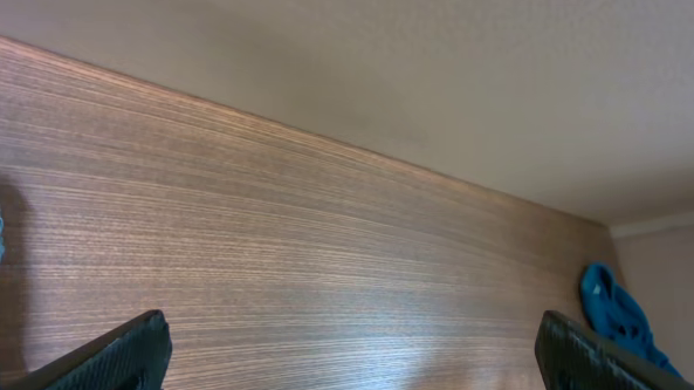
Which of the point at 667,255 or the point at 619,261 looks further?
the point at 619,261

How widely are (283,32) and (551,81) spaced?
0.850ft

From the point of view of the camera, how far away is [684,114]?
1.380 feet

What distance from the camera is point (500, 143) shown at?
0.48 metres

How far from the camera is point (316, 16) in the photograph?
0.950 ft

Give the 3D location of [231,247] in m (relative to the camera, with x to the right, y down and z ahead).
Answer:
(-0.107, 0.049, 0.355)

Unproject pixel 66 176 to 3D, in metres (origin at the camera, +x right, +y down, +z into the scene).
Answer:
(-0.220, -0.015, 0.301)

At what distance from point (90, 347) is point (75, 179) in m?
0.29

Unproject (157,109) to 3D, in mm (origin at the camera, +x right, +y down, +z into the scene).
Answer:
(-178, -80, 360)

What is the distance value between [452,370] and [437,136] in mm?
287

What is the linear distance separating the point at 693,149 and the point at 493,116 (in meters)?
0.32

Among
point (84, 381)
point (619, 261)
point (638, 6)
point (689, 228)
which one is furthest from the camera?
point (619, 261)

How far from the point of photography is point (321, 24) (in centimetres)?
29.7

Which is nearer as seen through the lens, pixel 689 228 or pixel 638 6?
pixel 638 6

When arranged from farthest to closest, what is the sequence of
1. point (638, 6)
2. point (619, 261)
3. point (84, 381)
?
point (619, 261)
point (638, 6)
point (84, 381)

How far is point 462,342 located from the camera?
1.583 feet

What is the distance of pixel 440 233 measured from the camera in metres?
0.53

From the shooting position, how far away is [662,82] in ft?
1.20

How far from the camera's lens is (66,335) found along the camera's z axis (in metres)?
0.27

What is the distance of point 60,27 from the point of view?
299 millimetres

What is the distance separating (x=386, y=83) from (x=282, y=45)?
0.11m

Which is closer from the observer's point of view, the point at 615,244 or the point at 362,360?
the point at 362,360

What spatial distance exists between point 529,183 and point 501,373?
0.971ft
